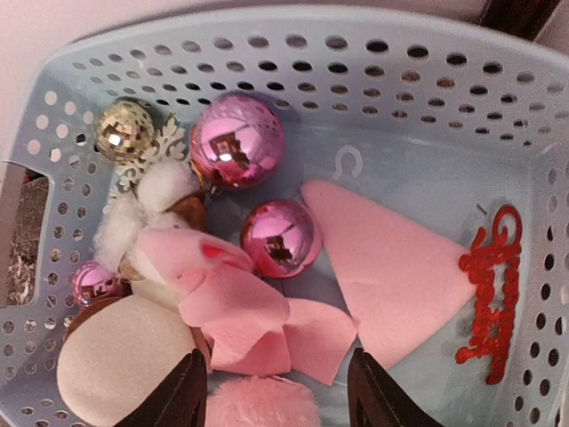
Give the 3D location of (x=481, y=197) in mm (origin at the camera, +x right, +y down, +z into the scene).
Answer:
(109, -9, 137)

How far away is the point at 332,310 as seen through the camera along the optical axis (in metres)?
0.138

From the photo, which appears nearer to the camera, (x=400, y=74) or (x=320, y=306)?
(x=400, y=74)

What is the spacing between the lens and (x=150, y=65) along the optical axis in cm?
12.7

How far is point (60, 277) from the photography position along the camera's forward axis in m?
0.154

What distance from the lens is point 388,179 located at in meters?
0.150

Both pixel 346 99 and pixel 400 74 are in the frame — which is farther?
pixel 346 99

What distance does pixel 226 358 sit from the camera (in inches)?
5.01

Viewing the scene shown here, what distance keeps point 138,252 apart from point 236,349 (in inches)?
2.47

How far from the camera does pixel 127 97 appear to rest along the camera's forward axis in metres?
0.161

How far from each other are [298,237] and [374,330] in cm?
6.0

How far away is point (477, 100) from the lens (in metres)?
0.103

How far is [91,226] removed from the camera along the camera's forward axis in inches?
6.92

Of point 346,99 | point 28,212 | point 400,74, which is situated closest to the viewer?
point 400,74

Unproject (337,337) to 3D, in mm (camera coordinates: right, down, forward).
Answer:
(30, 60, 138)

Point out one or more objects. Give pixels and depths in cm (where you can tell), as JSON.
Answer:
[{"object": "red glitter word", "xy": [493, 294], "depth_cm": 12.6}, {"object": "white fluffy ball", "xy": [167, 184], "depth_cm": 13.6}, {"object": "pink pompom", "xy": [262, 405], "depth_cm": 11.4}, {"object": "light blue basket", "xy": [427, 133], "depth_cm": 14.2}, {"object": "white snowflake", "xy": [156, 156]}, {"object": "gold ball", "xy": [124, 131], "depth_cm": 15.3}]

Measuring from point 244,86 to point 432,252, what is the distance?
121 mm
